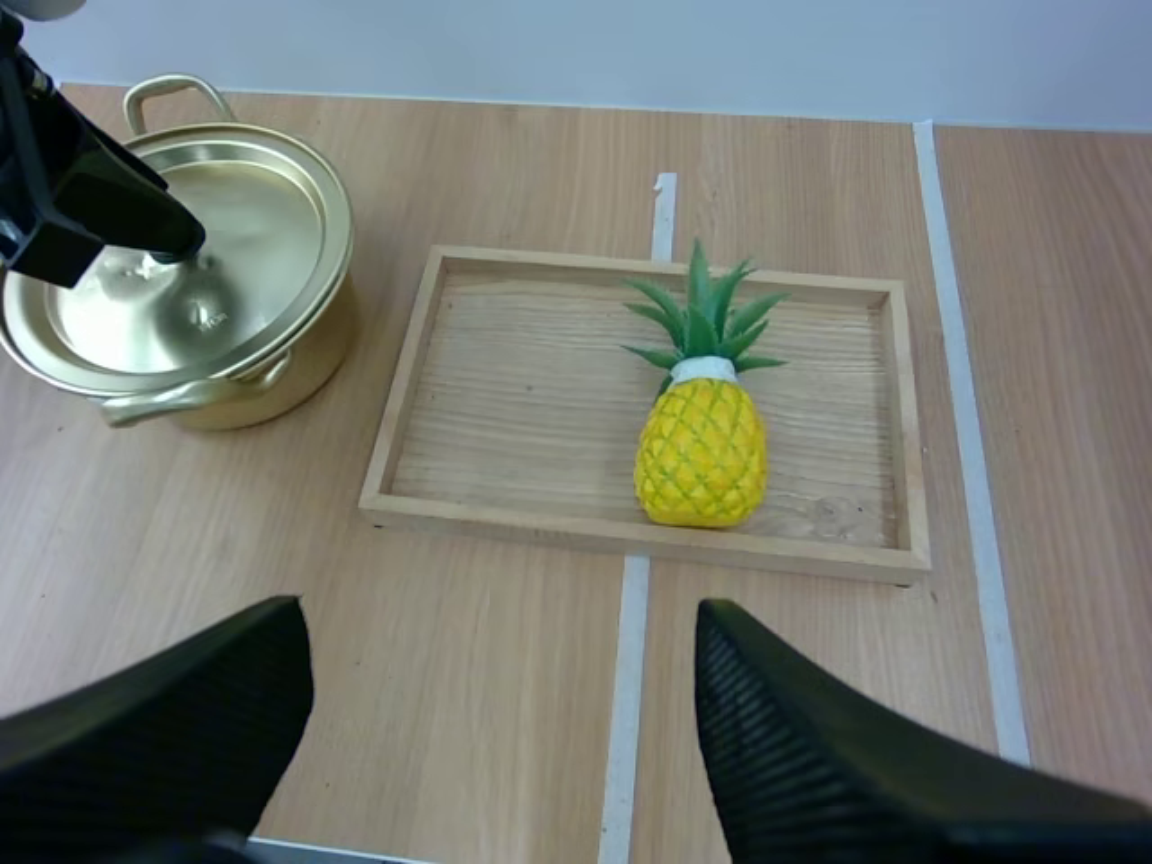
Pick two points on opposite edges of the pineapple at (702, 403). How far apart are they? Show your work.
Real span: about 12.5 cm
Edges: (699, 526), (707, 262)
Apparent span = sqrt((707 - 699)^2 + (526 - 262)^2) = 264 px
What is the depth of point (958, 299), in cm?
39.3
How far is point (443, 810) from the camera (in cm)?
29.2
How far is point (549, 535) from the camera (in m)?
0.327
